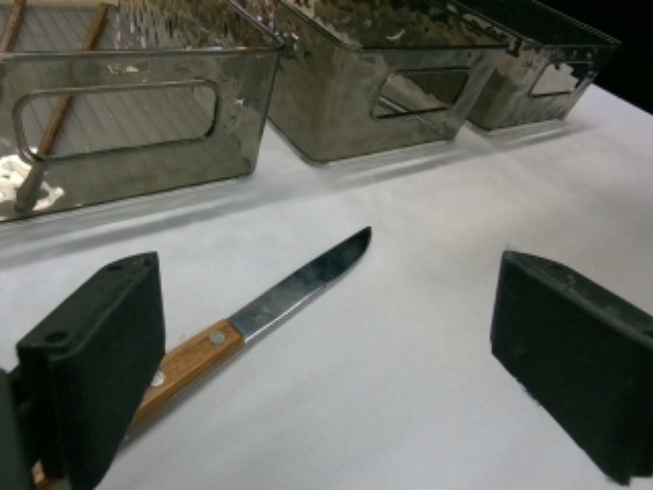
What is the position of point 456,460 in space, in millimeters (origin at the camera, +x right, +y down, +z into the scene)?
(47, 79, 166)

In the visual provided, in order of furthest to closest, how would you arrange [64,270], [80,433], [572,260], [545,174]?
[545,174] > [572,260] > [64,270] > [80,433]

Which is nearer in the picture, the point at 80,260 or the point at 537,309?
the point at 537,309

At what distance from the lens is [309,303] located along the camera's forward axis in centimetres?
20.1

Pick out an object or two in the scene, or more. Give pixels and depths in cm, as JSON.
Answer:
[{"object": "knife", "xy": [290, 297], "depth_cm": 19.7}]

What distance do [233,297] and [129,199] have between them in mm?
79

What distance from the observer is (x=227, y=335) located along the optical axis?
16.6cm

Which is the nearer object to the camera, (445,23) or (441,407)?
(441,407)

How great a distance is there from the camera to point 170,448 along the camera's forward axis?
0.457 ft

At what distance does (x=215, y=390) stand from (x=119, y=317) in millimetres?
95

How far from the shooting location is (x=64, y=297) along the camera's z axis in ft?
0.55

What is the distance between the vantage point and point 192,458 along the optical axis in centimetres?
13.9

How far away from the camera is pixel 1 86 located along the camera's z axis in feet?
0.48

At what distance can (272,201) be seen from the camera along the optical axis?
24.7cm

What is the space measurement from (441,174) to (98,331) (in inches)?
11.27

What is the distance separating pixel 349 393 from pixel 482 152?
0.26m

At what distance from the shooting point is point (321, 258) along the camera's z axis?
0.22 m

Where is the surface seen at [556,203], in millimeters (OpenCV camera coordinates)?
(167, -31, 336)
